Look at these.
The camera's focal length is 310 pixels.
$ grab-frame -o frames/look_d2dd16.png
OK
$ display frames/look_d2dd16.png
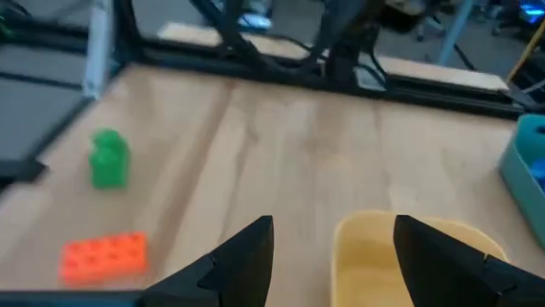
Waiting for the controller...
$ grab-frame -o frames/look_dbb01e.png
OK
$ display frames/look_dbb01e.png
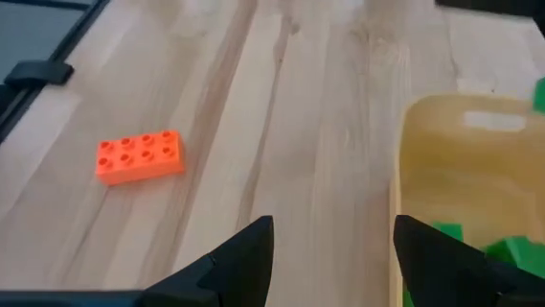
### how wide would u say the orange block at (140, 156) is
3.6cm

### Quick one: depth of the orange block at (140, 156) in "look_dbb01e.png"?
23.5cm

